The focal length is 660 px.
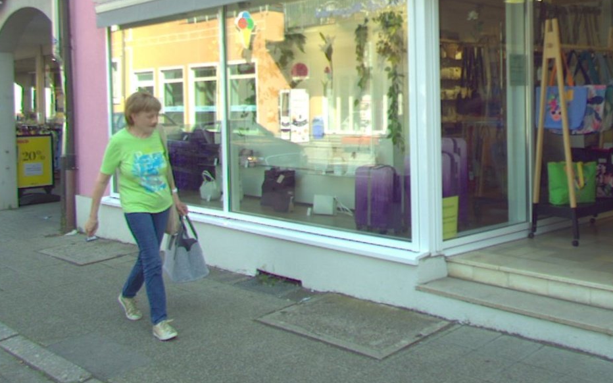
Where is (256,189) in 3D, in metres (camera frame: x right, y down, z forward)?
(-0.55, -0.03, 7.70)

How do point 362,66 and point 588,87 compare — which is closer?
point 588,87

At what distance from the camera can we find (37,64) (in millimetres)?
18426

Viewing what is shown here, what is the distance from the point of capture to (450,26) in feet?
14.9

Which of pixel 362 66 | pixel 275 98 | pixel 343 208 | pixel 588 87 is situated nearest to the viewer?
pixel 588 87

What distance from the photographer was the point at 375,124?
247 inches

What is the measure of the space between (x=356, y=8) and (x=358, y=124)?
116 cm

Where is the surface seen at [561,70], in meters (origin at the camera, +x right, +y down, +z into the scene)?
(1.96, -0.90, 4.78)

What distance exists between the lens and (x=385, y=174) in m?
5.80

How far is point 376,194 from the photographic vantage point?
5.47m

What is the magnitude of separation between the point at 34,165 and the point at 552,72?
9614 millimetres

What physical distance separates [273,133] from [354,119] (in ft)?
4.39

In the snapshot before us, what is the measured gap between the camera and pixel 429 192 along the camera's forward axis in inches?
181

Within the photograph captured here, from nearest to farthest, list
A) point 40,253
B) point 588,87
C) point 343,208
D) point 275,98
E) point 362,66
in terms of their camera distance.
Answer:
point 588,87 < point 362,66 < point 343,208 < point 275,98 < point 40,253

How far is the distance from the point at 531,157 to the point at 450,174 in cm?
136

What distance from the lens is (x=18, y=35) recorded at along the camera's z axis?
11.3 m

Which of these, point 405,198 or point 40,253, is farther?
point 40,253

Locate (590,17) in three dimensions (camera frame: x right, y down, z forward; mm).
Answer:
(3429, -2037, 7402)

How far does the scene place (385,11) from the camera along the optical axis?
232 inches

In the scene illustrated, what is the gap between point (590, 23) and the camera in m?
7.41

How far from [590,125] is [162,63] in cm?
567

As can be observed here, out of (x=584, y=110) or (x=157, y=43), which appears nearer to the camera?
(x=584, y=110)

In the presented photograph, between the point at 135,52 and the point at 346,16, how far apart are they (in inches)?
122
